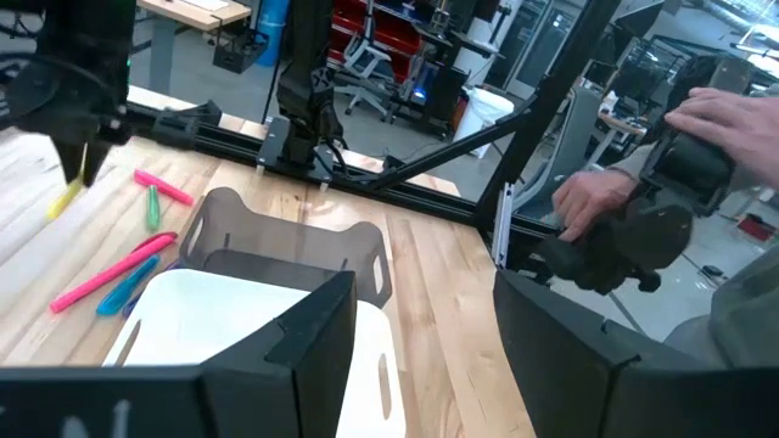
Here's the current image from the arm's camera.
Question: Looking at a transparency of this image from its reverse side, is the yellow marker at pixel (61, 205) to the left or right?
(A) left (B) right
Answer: B

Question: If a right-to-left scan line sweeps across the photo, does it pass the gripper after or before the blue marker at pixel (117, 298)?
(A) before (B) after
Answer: A

